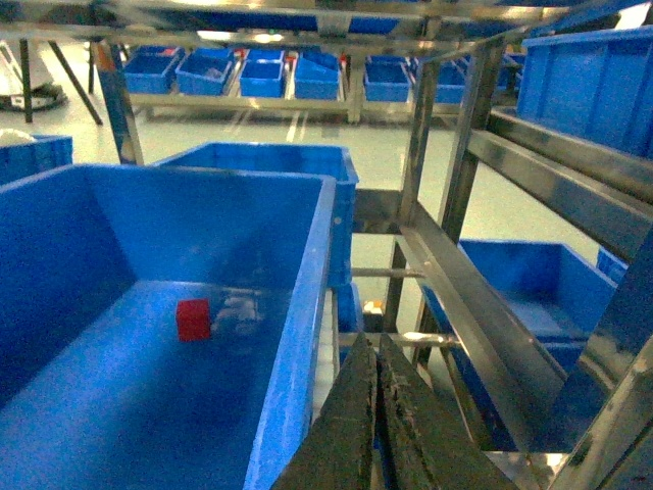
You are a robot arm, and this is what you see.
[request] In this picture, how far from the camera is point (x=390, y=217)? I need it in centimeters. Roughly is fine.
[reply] Its depth is about 101 centimeters.
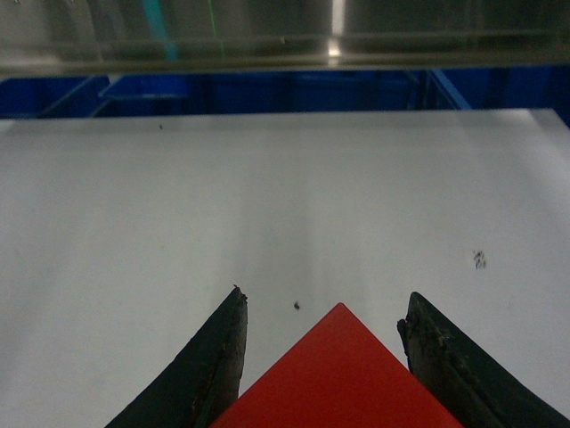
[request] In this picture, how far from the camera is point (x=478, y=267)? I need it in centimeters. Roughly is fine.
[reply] Its depth is about 31 centimeters.
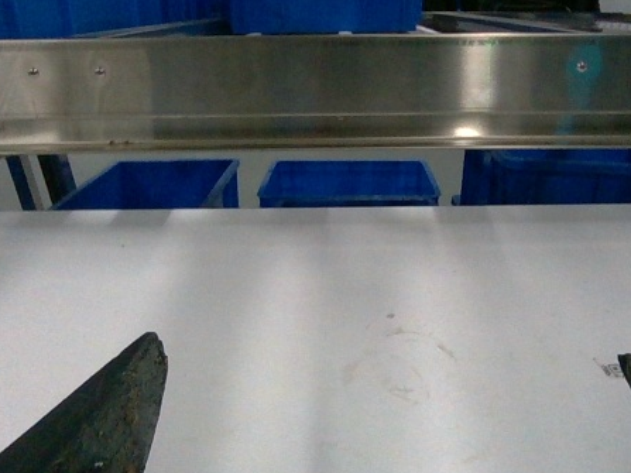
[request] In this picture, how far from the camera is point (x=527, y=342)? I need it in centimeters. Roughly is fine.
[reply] Its depth is about 40 centimeters.
